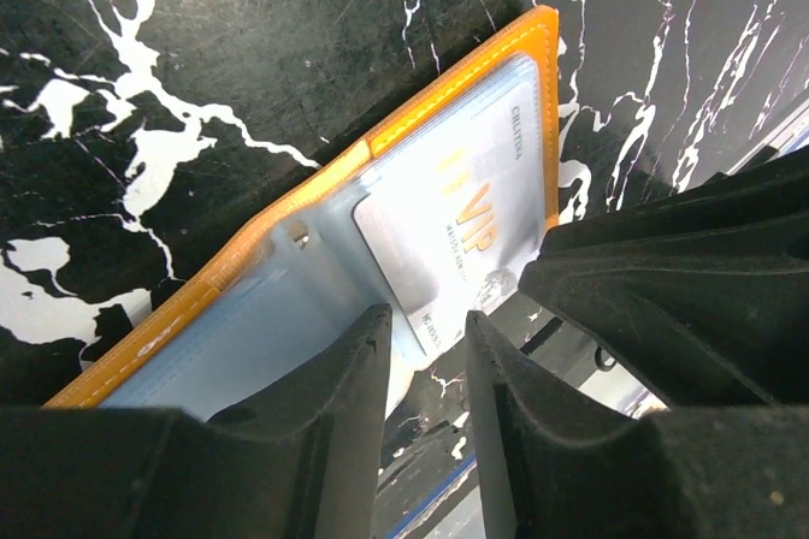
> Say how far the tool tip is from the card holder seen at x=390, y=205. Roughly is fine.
4 cm
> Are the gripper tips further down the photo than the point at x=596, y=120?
yes
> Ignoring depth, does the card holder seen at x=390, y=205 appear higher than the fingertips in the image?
yes
